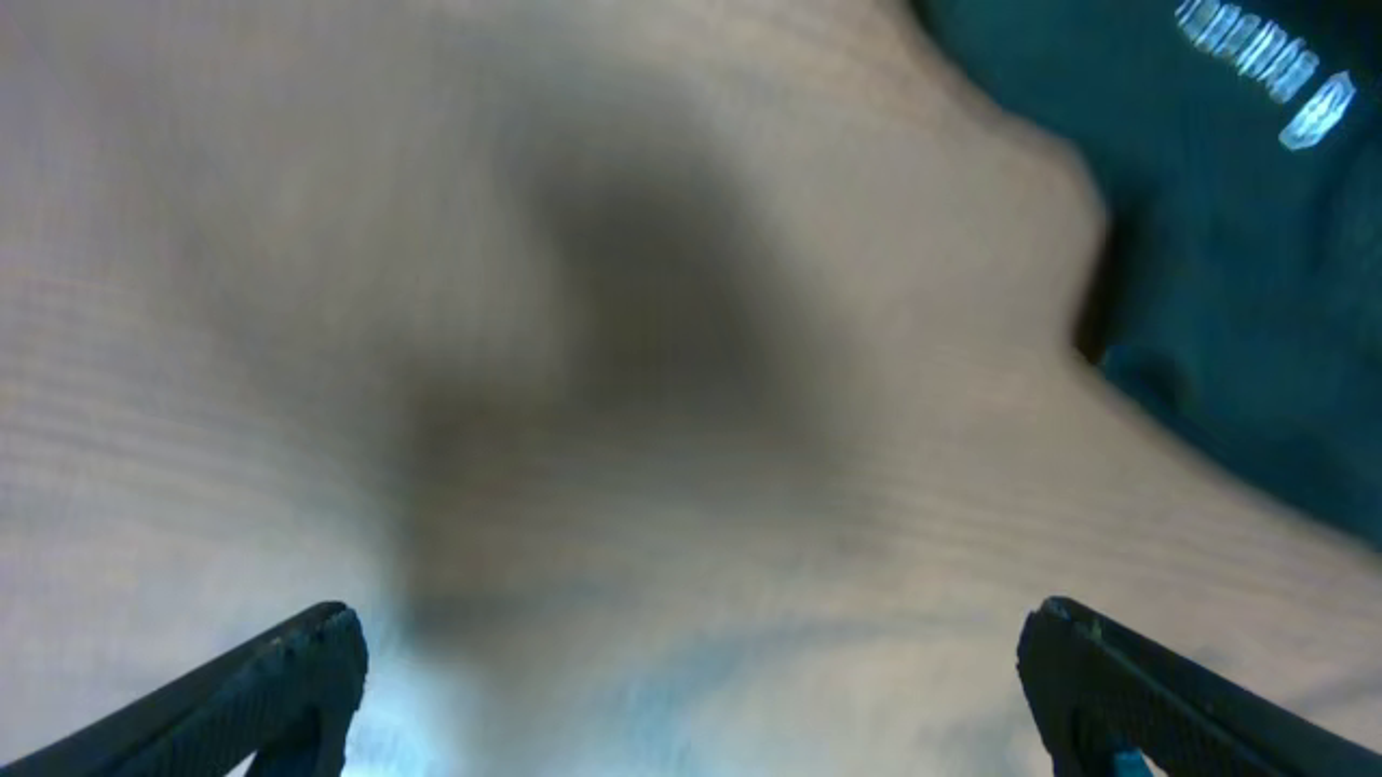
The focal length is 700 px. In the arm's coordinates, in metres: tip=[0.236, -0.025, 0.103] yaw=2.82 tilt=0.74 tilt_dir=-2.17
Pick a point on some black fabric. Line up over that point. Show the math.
Black fabric: pixel (1240, 324)
Going straight down, the gripper lands at: (595, 599)
Offset right in the image ≈ 0.255 m
Offset up in the image ≈ 0.107 m
Image right, in the arm's axes = (cos(yaw), sin(yaw)) = (cos(2.82), sin(2.82)) = (-0.949, 0.316)
Image up, in the arm's axes = (-sin(yaw), cos(yaw)) = (-0.316, -0.949)
Move = offset right × image right + offset up × image up = 0.255 × (-0.949, 0.316) + 0.107 × (-0.316, -0.949) = (-0.276, -0.021) m
New position = tip + move = (0.236, -0.025) + (-0.276, -0.021) = (-0.040, -0.046) m
Length of the move = √((-0.276)² + (-0.021)²) = 0.277 m
Lined up to begin with (within 0.02 m)? 0.277 ≥ 0.02, so no
